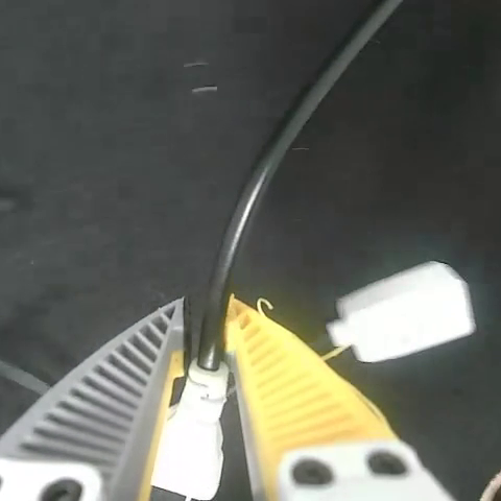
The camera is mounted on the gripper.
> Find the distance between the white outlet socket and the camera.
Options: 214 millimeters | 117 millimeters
214 millimeters
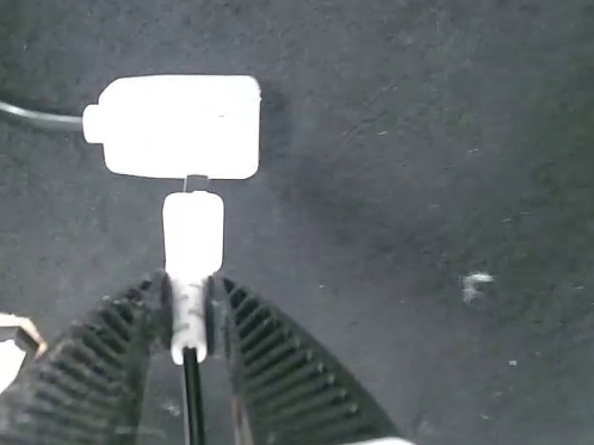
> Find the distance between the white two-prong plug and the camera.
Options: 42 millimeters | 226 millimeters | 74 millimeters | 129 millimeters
129 millimeters
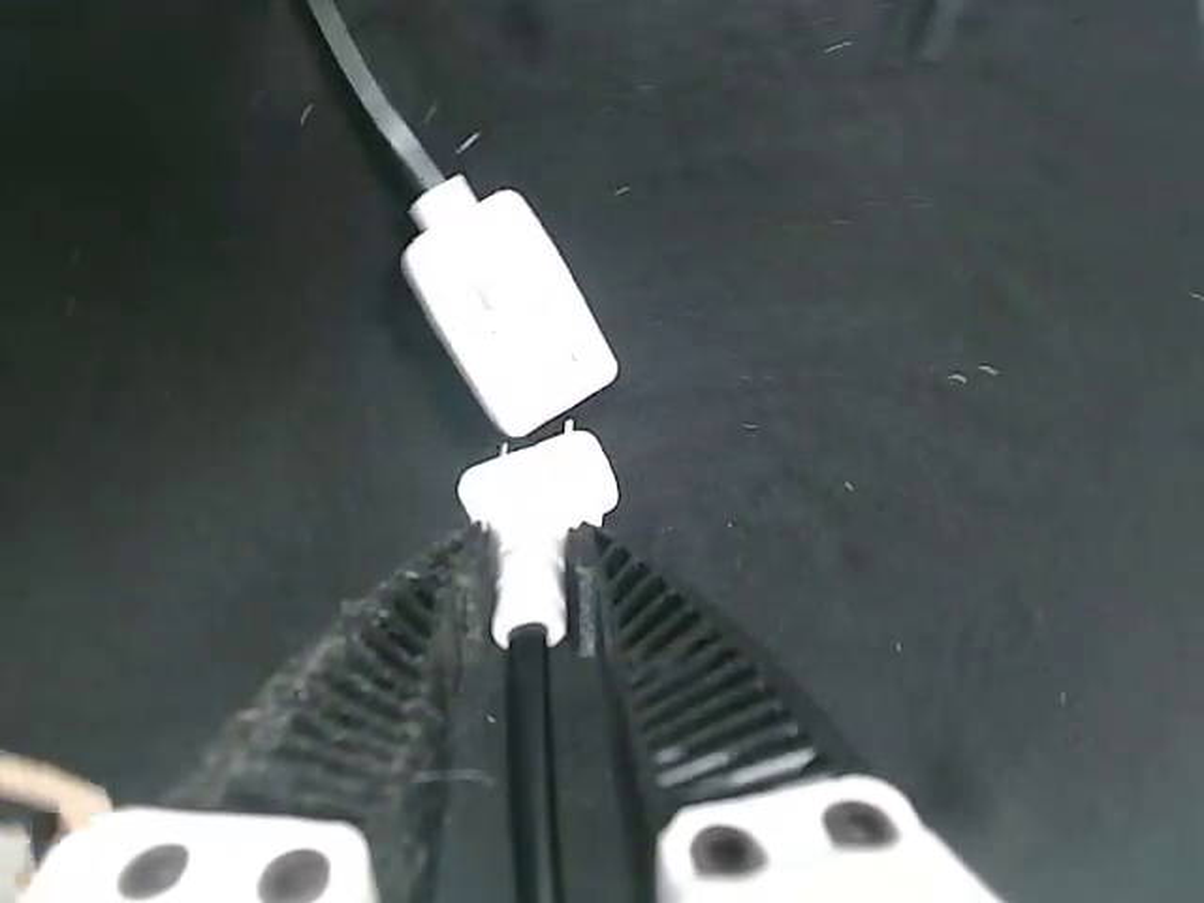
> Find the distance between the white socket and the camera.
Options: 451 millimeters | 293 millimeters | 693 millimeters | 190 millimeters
190 millimeters
